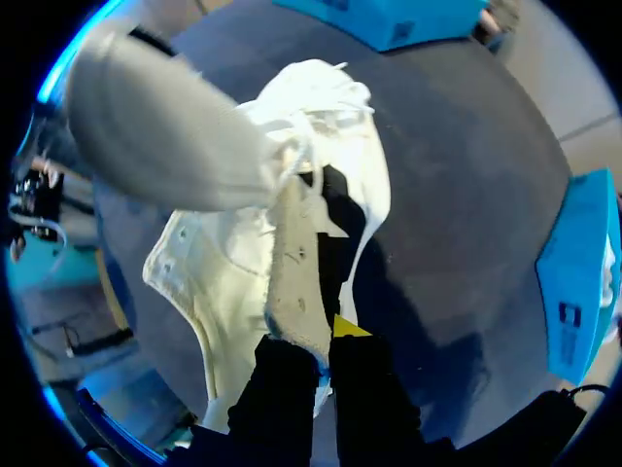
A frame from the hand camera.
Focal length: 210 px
distance camera to point (470, 112) = 199 mm
point (361, 290) camera depth = 209 mm
point (484, 262) depth (from camera) = 199 mm
